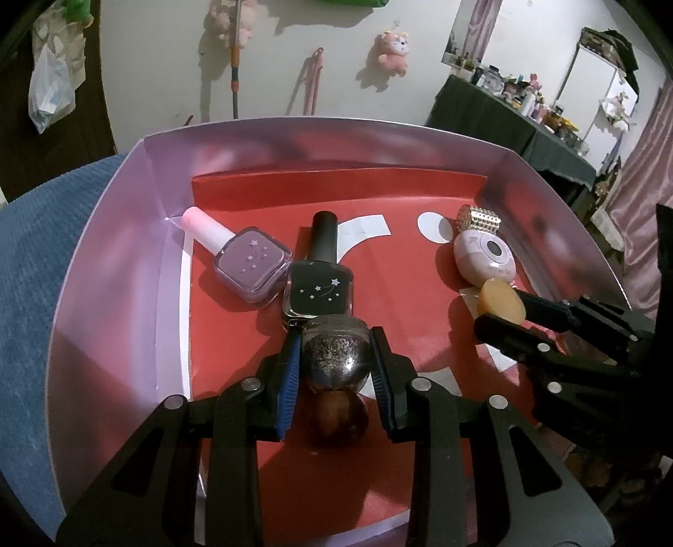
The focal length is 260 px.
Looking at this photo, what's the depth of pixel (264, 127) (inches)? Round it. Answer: roughly 5 in
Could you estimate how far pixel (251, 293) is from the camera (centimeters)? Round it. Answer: roughly 12 cm
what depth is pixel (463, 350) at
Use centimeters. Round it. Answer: roughly 14 cm
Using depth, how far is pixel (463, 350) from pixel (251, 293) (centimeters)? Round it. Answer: roughly 13 cm
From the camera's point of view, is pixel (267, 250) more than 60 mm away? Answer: yes
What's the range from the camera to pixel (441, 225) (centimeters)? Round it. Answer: roughly 20 cm
